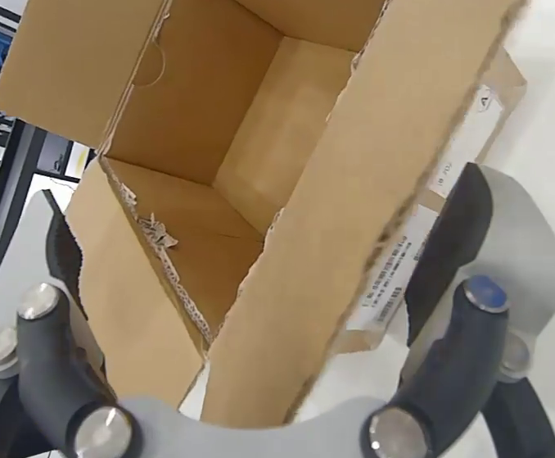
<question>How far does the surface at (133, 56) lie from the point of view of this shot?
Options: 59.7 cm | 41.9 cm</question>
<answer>41.9 cm</answer>
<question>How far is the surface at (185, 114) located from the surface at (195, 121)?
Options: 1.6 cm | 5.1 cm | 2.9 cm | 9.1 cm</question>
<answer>1.6 cm</answer>
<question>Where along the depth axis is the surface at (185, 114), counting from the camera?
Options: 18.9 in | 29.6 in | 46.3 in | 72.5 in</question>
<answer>18.9 in</answer>
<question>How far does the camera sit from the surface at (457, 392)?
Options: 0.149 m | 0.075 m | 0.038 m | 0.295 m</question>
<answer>0.075 m</answer>
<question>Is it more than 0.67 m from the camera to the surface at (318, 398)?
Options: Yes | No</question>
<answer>No</answer>
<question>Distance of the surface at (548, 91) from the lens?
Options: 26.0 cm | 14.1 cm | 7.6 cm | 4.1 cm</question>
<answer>26.0 cm</answer>
